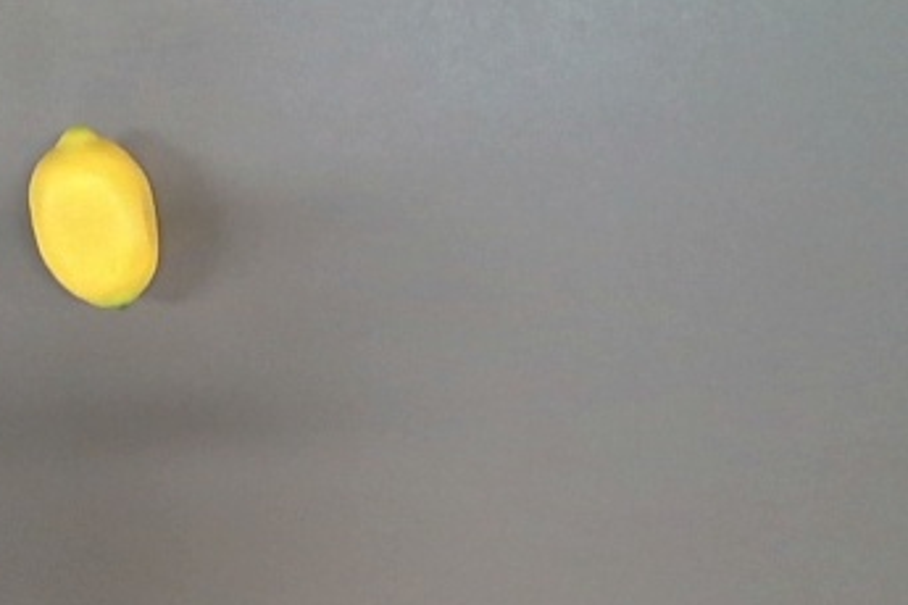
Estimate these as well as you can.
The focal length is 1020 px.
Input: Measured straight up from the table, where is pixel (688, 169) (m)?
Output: It's 0.000 m up.
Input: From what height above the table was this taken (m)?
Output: It's 0.557 m up.
